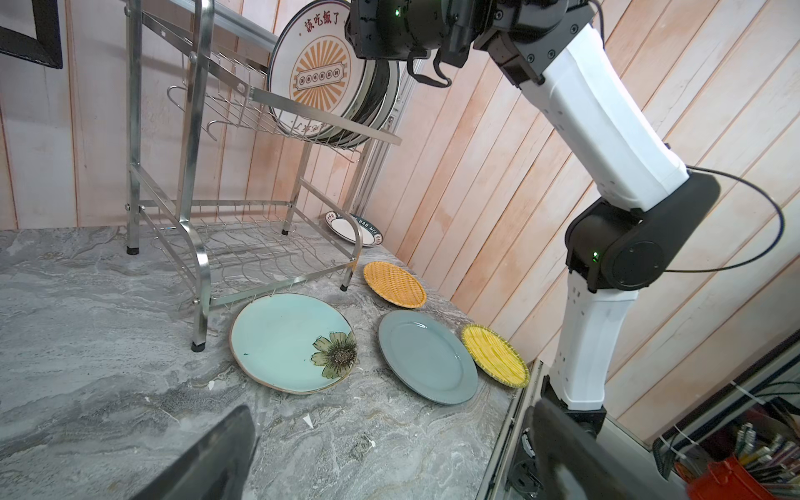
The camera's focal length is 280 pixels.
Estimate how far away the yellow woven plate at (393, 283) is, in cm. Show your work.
Physical size ≈ 17.7 cm
Opposite edges: (365, 266), (424, 303)
Size in the image = √((424 − 365)² + (303 − 266)²) = 70 px
Depth = focal length × physical size / size in the image = 280 × 17.7 / 70 = 70.8 cm
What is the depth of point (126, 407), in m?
0.302
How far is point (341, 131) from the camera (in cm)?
42.4
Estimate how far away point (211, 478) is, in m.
0.072
